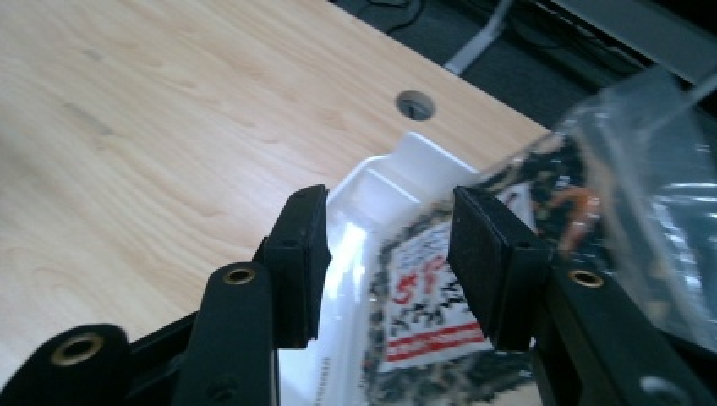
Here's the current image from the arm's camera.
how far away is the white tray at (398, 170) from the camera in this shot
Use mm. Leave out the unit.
335

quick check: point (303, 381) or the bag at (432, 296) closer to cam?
bag at (432, 296)

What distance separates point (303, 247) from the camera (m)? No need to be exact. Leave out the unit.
0.08

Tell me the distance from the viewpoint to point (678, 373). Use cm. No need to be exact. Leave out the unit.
5

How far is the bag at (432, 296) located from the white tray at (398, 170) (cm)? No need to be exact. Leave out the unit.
14

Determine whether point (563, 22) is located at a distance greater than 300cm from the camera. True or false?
false

